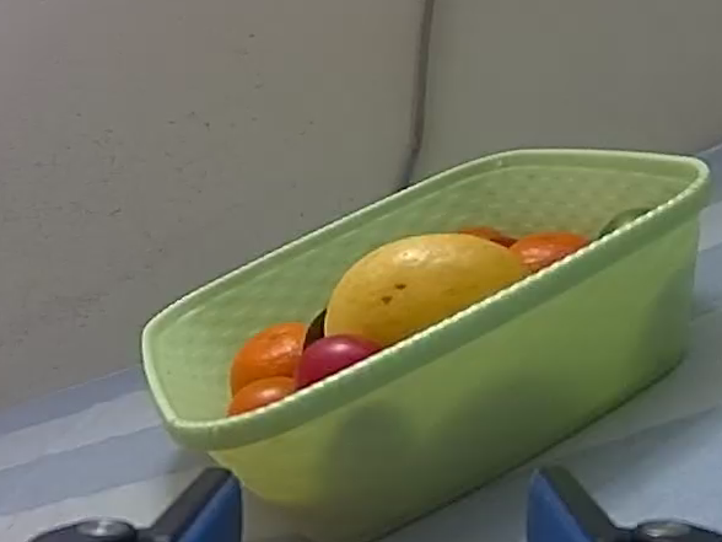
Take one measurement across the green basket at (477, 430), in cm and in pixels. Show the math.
True span ~ 14.6 cm
Edges: (203, 456), (708, 203)
Span in the image = sqrt((708 - 203)**2 + (456 - 203)**2) = 565 px
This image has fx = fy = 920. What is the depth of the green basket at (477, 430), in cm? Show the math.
Depth = focal length * true span / span in the image = 920 * 14.6 / 565 = 23.8 cm
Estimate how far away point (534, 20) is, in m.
0.450
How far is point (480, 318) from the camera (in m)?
0.215
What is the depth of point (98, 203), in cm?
50.9
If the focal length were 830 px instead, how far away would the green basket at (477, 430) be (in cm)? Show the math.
Depth = focal length * true span / span in the image = 830 * 14.6 / 565 = 21.4 cm
